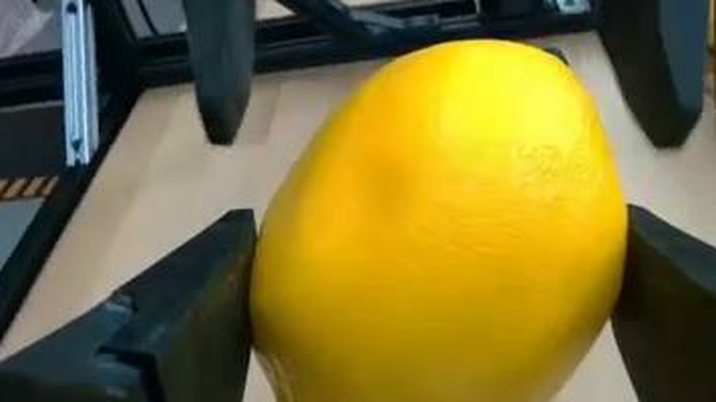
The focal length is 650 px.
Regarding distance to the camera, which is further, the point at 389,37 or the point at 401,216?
the point at 389,37

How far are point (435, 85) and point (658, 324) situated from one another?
4.4cm

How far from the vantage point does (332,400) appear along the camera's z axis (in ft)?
0.278

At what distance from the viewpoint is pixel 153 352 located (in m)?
0.065

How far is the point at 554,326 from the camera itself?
0.273 feet

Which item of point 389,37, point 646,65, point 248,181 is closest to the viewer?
point 646,65

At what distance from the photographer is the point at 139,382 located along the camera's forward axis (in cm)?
6.3

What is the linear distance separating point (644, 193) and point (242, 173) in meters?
0.273

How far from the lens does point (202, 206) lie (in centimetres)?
46.1

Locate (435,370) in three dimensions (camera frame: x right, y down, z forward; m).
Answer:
(0.009, 0.020, 0.082)

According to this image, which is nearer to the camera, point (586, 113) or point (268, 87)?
point (586, 113)

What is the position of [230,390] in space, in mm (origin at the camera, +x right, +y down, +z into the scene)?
(-17, 25, 90)

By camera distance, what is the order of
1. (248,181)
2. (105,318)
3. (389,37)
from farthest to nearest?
1. (389,37)
2. (248,181)
3. (105,318)

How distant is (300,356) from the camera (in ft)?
0.273

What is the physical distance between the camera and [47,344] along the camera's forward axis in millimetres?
66

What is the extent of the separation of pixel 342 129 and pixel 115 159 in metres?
0.483

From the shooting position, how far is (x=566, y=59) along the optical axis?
514 millimetres

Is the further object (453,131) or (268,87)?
(268,87)

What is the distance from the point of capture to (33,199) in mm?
499

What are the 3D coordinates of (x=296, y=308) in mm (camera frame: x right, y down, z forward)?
(-7, 13, 82)

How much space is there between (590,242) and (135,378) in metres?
0.055

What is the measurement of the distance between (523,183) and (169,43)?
1.966 ft

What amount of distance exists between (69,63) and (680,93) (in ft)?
1.718
